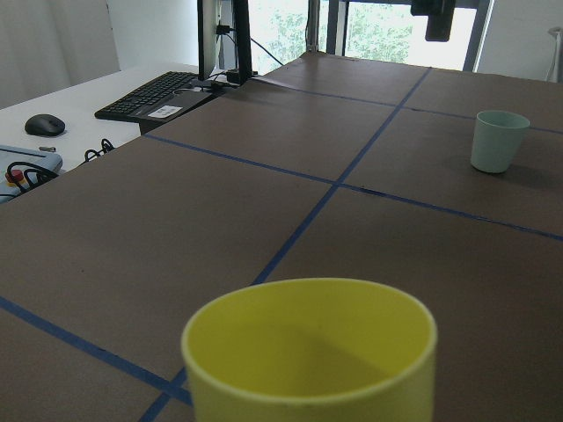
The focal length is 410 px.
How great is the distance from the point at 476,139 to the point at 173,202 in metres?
0.48

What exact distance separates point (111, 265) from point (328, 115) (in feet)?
1.87

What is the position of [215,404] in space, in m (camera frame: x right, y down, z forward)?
(-0.017, 0.048, 0.102)

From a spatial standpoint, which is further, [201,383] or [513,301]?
[513,301]

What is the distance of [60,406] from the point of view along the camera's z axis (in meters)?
0.33

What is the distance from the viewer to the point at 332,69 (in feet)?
3.85

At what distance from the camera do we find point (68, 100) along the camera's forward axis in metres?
1.21

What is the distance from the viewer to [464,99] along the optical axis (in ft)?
3.19

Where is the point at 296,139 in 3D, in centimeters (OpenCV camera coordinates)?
(2.7, -13.9, 77.2)

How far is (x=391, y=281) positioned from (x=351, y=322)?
0.32m

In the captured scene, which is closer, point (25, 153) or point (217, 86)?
point (25, 153)

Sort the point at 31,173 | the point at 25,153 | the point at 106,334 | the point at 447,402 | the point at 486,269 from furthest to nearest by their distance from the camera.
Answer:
the point at 25,153 → the point at 31,173 → the point at 486,269 → the point at 106,334 → the point at 447,402

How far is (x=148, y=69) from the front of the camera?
1.49m

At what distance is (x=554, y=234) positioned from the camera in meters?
0.53

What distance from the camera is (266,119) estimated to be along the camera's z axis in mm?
855

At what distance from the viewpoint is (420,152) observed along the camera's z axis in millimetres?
729

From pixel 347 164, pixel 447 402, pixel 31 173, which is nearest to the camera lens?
pixel 447 402

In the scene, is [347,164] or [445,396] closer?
[445,396]

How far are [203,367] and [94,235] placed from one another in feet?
1.47

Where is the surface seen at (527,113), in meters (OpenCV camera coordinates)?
(0.542, -0.218, 0.898)

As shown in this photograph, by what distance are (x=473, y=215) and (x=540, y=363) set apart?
0.24 metres

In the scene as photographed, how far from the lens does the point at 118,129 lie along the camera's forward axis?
102.7 cm

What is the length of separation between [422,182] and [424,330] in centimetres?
54.9
